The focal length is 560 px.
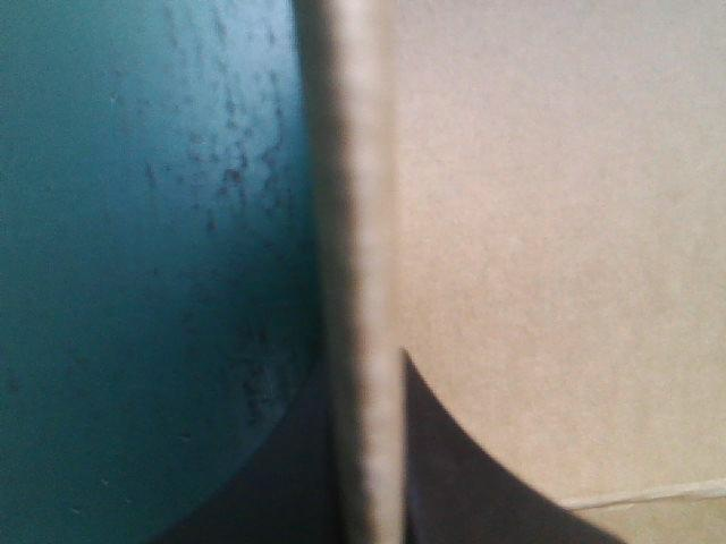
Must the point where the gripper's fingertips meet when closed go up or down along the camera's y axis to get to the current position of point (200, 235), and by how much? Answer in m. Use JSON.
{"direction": "up", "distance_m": 0.035}

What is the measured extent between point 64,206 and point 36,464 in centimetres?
8.6

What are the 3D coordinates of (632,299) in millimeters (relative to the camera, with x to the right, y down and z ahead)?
(108, 22, 224)

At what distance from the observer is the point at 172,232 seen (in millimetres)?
191

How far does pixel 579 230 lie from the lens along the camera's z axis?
0.22 metres

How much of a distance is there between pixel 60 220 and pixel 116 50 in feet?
0.19

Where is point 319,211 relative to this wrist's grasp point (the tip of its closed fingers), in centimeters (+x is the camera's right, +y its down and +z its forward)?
(-1.6, -4.3, 8.0)

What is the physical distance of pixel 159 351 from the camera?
0.631ft

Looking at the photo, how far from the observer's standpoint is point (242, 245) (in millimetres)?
195

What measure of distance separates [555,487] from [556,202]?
0.11m

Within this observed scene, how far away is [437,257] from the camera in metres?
0.21

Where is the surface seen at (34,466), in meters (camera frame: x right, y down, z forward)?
(-0.107, 0.074, 0.188)

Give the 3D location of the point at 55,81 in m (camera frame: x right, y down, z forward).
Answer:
(-0.099, -0.053, 0.184)

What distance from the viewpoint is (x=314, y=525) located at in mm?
61

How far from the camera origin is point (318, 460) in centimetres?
7.7

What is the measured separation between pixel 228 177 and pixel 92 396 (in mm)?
86

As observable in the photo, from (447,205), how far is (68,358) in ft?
0.46

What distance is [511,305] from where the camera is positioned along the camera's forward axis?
21.6 centimetres

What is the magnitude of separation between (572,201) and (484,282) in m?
0.05

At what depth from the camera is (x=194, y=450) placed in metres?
0.20

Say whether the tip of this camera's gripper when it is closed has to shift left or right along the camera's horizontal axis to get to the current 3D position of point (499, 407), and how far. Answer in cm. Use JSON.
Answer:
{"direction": "right", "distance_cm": 5.3}

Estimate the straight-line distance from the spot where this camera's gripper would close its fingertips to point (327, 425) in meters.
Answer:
0.04
